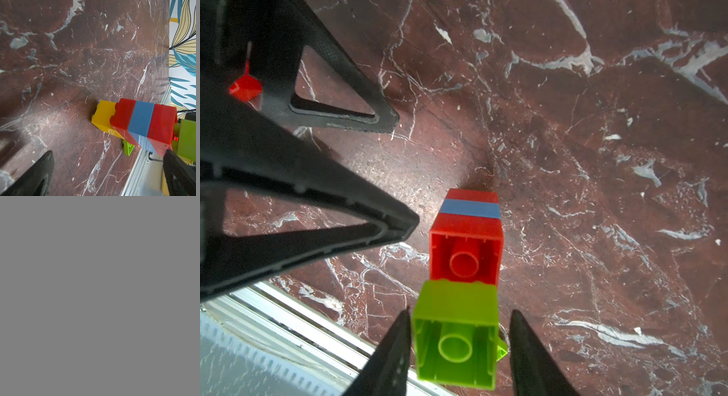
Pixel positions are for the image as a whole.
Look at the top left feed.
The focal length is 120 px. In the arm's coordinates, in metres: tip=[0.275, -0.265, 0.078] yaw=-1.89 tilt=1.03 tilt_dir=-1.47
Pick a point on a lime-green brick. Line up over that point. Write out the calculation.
Lime-green brick: at (191, 141)
Where the gripper would land: (59, 132)
Gap right in the picture ≈ 0.050 m
Gap up in the picture ≈ 0.003 m
Picture right, in the arm's axes = (cos(yaw), sin(yaw)) = (cos(-1.89), sin(-1.89)) = (-0.314, -0.949)
Picture up, in the arm's axes = (-sin(yaw), cos(yaw)) = (0.949, -0.314)
Move = gap right × picture right + gap up × picture up = 0.050 × (-0.314, -0.949) + 0.003 × (0.949, -0.314) = (-0.013, -0.048) m
Goal = tip + move = (0.275, -0.265) + (-0.013, -0.048) = (0.262, -0.313) m
Length of the move = √((-0.013)² + (-0.048)²) = 0.050 m
Lined up already (within 0.02 m)? 0.050 ≥ 0.02, so no
